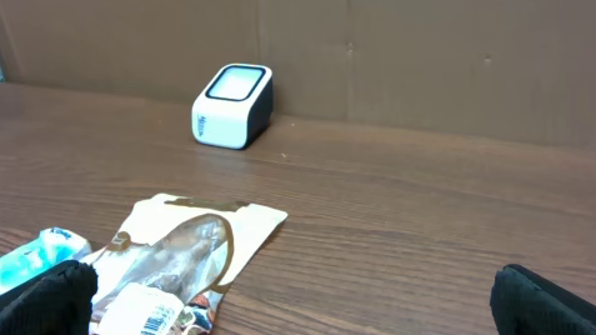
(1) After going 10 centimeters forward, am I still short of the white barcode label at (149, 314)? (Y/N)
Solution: Y.
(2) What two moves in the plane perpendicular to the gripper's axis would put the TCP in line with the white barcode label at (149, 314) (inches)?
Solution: 4.1 inches left and 6.2 inches down.
